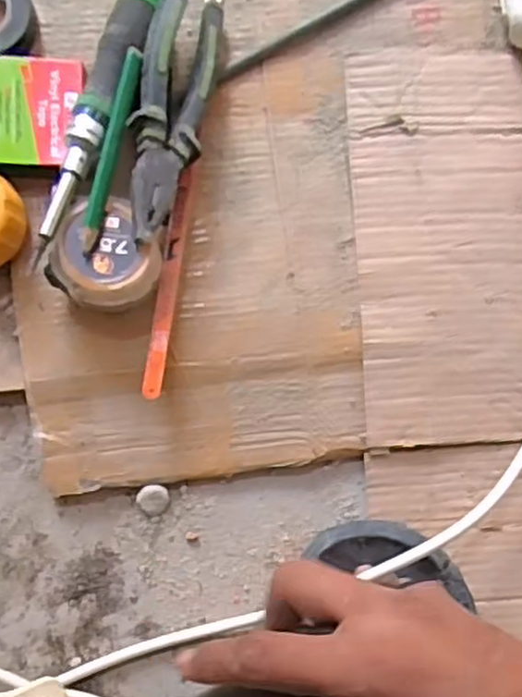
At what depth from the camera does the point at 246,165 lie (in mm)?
584

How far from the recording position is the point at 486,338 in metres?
0.559

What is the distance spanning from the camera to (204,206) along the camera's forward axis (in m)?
0.573

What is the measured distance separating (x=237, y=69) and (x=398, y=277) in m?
0.193

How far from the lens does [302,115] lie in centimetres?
59.4

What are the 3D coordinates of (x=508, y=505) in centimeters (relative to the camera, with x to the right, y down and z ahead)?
(20.1, 12.7, 55.8)

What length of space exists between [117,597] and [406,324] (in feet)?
1.003

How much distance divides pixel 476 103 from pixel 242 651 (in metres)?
0.495

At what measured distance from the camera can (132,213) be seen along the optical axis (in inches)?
20.86

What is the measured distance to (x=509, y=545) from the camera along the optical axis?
55.2 cm

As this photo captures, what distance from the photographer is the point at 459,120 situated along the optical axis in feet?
1.952

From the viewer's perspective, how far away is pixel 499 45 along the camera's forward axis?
609 mm

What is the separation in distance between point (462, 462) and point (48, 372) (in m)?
0.325

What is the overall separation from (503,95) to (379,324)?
0.662ft

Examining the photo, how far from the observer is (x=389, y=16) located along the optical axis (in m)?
0.612

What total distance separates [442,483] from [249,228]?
0.246m

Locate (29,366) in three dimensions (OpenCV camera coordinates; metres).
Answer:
(-0.167, 0.019, 0.546)

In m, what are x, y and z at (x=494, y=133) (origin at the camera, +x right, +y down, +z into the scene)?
(0.181, -0.157, 0.592)
